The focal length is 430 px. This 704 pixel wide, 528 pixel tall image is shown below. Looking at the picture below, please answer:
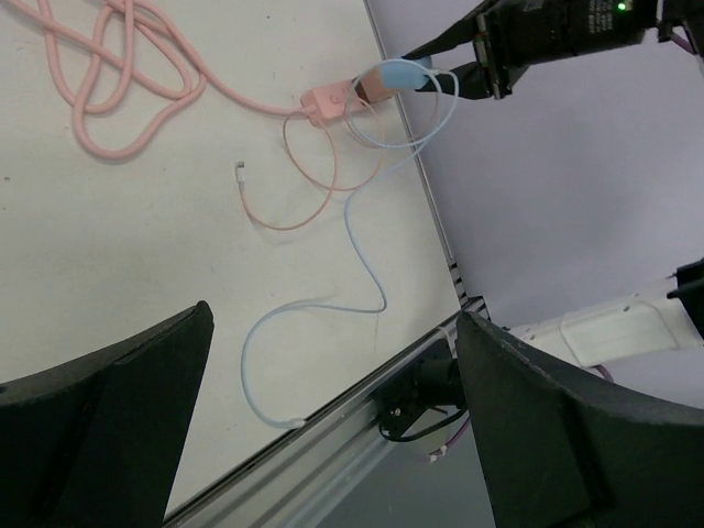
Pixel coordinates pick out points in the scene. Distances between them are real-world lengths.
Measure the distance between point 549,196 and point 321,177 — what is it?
407mm

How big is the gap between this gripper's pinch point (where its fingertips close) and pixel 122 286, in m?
0.274

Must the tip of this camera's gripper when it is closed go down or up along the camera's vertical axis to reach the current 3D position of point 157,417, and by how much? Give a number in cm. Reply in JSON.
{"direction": "down", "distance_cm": 2.1}

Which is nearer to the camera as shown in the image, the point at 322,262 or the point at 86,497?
the point at 86,497

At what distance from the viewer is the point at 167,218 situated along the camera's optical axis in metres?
0.397

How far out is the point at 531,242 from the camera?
2.511 feet

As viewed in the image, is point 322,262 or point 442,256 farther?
point 442,256

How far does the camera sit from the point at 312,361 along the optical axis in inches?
19.39

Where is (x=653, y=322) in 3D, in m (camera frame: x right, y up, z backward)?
(0.289, -0.053, -0.406)

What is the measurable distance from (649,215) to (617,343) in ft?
1.039

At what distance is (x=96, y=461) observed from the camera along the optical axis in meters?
0.083

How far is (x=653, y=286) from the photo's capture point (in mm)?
428

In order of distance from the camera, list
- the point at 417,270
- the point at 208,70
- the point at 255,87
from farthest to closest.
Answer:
the point at 417,270 > the point at 255,87 > the point at 208,70

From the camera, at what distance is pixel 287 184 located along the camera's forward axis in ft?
1.714

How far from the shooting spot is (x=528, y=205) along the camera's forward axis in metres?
0.753

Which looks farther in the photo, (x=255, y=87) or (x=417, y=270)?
(x=417, y=270)

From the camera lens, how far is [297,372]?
472 mm

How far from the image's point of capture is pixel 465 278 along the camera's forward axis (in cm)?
86.2

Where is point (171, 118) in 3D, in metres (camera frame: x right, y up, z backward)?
(-0.177, 0.147, -0.422)

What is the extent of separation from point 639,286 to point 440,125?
0.431m

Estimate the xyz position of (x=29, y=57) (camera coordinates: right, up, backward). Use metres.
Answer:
(-0.255, 0.166, -0.338)

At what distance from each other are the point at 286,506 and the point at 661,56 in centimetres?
74.7

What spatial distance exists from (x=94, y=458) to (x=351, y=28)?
0.770m

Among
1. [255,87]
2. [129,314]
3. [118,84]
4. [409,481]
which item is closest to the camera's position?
[129,314]

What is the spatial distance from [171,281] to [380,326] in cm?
30.2

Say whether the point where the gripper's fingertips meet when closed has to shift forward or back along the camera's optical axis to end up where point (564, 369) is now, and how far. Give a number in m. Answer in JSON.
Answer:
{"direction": "back", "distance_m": 0.057}

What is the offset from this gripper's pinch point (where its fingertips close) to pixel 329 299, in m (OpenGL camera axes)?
(-0.020, -0.023, -0.385)
